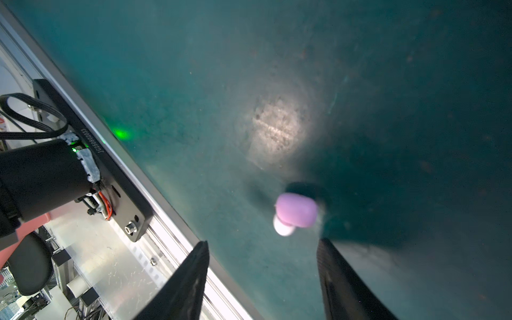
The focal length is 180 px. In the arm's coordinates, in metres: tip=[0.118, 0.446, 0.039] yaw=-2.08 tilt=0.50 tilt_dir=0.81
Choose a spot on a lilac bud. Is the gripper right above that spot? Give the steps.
Lilac bud: at (296, 211)
Where the gripper would land: (272, 220)
Offset right in the image ≈ 0.016 m
Offset up in the image ≈ 0.017 m
Image right, in the arm's axes = (cos(yaw), sin(yaw)) = (cos(-2.08), sin(-2.08)) = (-0.487, -0.873)
Image up, in the arm's axes = (-sin(yaw), cos(yaw)) = (0.873, -0.487)
Move = offset right × image right + offset up × image up = 0.016 × (-0.487, -0.873) + 0.017 × (0.873, -0.487) = (0.007, -0.022) m
Goal = tip + move = (0.118, 0.446) + (0.007, -0.022) = (0.125, 0.424) m
Length of the move = √(0.007² + (-0.022)²) = 0.023 m
Lined up (within 0.02 m)? 0.023 ≥ 0.02, so no
